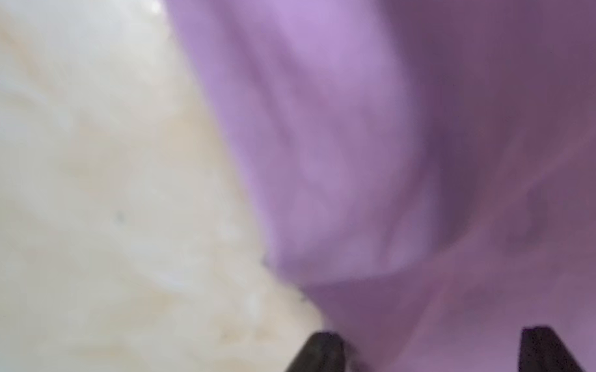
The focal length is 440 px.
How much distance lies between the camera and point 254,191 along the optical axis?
0.294 feet

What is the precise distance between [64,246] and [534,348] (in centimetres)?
9.1

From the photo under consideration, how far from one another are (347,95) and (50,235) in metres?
0.060

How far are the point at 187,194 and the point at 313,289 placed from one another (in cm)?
3.4

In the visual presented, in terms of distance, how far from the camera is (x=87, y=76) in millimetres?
77

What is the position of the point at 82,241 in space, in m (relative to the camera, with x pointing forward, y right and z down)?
(0.098, -0.038, 0.008)

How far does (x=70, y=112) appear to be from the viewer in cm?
8.1

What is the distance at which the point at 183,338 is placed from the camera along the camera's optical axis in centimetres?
11.8

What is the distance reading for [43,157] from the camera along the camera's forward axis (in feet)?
0.282

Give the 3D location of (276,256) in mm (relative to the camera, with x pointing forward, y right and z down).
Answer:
(100, -3, 13)

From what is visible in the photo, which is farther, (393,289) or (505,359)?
(505,359)

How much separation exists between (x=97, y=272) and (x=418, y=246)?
64 mm

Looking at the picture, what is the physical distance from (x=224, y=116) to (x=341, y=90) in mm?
20

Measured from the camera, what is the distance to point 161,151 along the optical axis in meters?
0.085

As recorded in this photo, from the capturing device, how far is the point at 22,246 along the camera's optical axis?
98mm

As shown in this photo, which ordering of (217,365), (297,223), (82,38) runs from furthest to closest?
(217,365) → (297,223) → (82,38)

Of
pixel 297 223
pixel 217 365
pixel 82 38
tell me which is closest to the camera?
pixel 82 38

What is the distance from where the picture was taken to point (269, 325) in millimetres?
116

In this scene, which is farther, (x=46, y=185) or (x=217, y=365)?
(x=217, y=365)

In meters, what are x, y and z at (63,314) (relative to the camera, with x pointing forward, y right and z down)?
(0.110, -0.045, 0.023)

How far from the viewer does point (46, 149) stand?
85 mm

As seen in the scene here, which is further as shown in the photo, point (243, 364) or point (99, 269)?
point (243, 364)

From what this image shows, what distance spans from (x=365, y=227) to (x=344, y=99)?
0.028 metres
